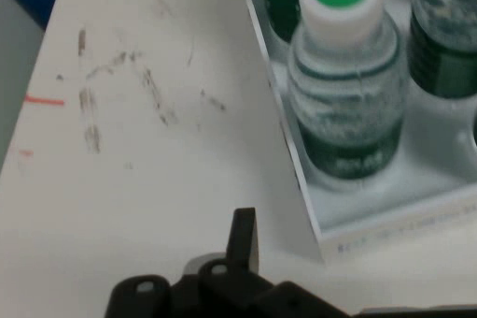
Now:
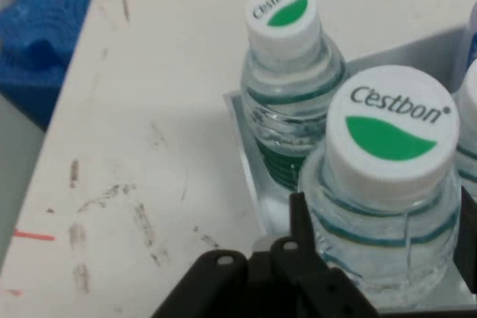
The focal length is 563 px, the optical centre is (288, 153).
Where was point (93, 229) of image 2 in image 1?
[102, 94]
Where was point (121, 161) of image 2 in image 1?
[127, 30]
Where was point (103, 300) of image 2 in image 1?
[114, 158]
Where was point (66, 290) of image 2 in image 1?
[78, 149]
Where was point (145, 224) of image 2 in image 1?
[152, 89]
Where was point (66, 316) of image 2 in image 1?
[79, 172]
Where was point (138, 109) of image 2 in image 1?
out of view
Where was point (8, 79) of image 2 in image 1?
out of view
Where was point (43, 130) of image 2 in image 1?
[47, 31]
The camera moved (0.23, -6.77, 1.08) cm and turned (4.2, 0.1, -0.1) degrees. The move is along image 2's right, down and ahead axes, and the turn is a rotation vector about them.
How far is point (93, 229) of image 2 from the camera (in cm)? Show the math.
Match in image 1: (102, 94)
Lens distortion: small
Without the rotation = (102, 94) rotated by (-4.2, -0.1, 0.1) degrees = (102, 135)
Parallax in y = 135 - 229 = -94 px
Pixels from centre = 135 - 153 = -18 px
Depth = (focal length * move down - pixels from centre * move ahead) / parallax = (563 * (-6.77) - (-18) * 1.08) / (-94) = (-3811.51 - (-19.44)) / (-94) = -3792.07 / (-94) = 40.3 cm
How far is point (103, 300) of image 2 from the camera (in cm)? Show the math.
Match in image 1: (114, 158)
Lens distortion: small
Without the rotation = (114, 158) rotated by (-4.2, -0.1, 0.1) degrees = (112, 199)
Parallax in y = 199 - 300 = -101 px
Pixels from centre = 199 - 153 = 46 px
Depth = (focal length * move down - pixels from centre * move ahead) / parallax = (563 * (-6.77) - 46 * 1.08) / (-101) = (-3811.51 - 49.68) / (-101) = -3861.19 / (-101) = 38.2 cm
